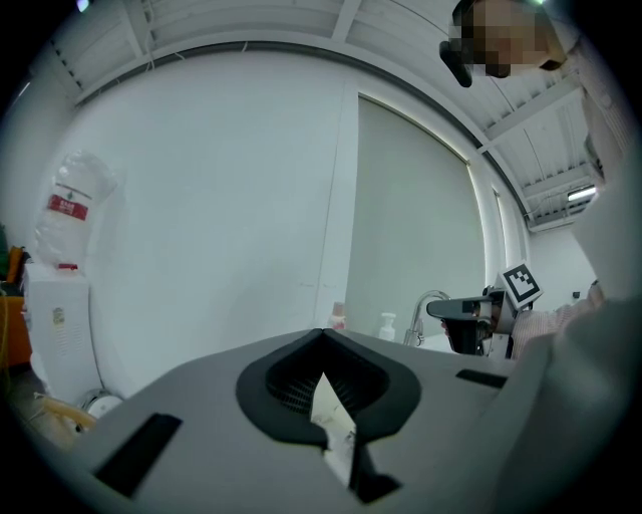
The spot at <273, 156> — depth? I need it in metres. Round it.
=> 0.48 metres
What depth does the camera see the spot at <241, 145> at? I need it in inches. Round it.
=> 18 inches
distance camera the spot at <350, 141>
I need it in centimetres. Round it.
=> 57 centimetres
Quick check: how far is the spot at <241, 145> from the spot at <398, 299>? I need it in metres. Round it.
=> 0.97 metres
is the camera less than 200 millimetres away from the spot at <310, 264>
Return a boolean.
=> False
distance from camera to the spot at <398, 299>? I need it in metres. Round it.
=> 0.70 metres
